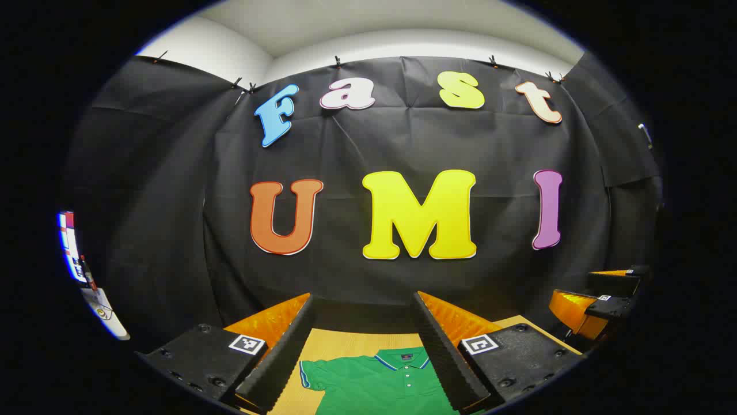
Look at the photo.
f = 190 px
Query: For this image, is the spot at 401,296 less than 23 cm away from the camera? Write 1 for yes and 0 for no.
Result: 0
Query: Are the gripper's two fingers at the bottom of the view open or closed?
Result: Open
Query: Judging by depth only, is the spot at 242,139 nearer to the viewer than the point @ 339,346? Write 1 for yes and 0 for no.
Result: 0
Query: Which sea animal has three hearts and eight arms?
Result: The octopus has three hearts and eight arms.
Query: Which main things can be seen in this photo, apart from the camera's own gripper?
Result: Colourful letters, a black curtain, a green polo shirt, a wooden surface, another gripper
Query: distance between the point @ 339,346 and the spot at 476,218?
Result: 61.1 cm
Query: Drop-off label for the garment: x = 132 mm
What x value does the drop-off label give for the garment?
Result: 132 mm
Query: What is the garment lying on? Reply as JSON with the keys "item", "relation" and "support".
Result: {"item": "garment", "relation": "on", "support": "wooden surface"}
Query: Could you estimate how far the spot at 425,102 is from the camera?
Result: 52.4 cm
